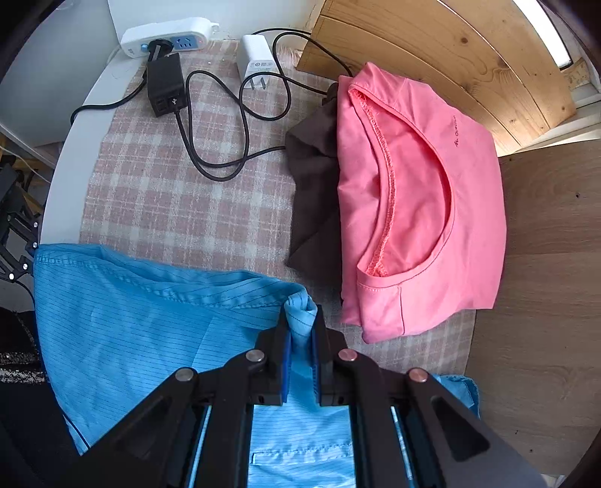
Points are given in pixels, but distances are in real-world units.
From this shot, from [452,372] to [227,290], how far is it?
35.6cm

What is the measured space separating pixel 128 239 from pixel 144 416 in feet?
0.615

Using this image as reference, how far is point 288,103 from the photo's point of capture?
215 mm

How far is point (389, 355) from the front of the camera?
239mm

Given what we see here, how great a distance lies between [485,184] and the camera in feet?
0.653

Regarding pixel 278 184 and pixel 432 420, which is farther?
pixel 278 184

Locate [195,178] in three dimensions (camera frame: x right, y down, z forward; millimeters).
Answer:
(-99, -69, 196)

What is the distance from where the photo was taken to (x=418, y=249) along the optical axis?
17.5 centimetres

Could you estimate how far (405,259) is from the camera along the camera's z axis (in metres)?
0.170

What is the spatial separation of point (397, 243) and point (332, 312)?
95 millimetres

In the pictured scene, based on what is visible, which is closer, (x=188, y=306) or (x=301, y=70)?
(x=188, y=306)

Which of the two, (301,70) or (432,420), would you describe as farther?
(301,70)

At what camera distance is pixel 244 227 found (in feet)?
0.678

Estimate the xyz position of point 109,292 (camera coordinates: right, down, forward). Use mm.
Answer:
(-153, 33, 137)

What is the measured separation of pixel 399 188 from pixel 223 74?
9.37 inches

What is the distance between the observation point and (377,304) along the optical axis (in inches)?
6.37

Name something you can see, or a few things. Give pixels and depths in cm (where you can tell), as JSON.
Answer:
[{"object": "blue garment", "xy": [150, 319], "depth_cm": 14.9}, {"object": "folded pink shirt", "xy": [420, 202], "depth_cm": 18.3}, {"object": "brown garment", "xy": [311, 180], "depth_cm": 20.7}, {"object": "plaid cloth", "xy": [180, 210], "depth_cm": 19.1}, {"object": "wooden board", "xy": [431, 49]}, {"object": "power strip", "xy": [169, 38]}]

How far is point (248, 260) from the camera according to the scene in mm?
206
